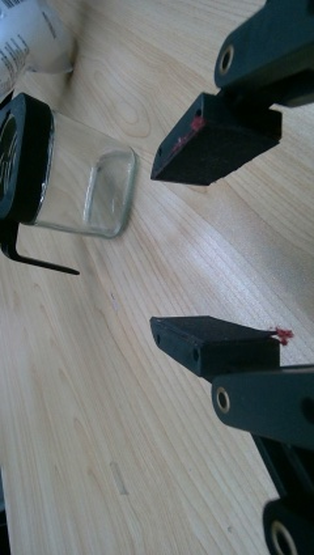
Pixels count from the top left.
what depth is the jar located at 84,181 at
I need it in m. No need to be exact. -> The z-distance from the camera to the jar located at 84,181 is 0.18 m.
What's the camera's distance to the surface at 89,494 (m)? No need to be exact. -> The range from the camera to the surface at 89,494 is 0.23 m.
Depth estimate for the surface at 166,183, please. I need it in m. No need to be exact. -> The distance from the camera to the surface at 166,183 comes out to 0.19 m.
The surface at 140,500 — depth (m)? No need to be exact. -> The distance from the camera to the surface at 140,500 is 0.18 m.
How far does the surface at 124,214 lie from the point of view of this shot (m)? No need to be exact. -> The distance between the lens and the surface at 124,214 is 0.21 m.
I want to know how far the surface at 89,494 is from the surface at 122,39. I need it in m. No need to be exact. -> As the crow flies, the surface at 89,494 to the surface at 122,39 is 0.38 m.
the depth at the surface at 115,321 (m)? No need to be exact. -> Looking through the camera, the surface at 115,321 is about 0.22 m away.
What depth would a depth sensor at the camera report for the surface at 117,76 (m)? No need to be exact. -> From the look of it, the surface at 117,76 is 0.24 m from the camera.
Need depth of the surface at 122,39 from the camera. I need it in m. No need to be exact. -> From the look of it, the surface at 122,39 is 0.24 m from the camera.
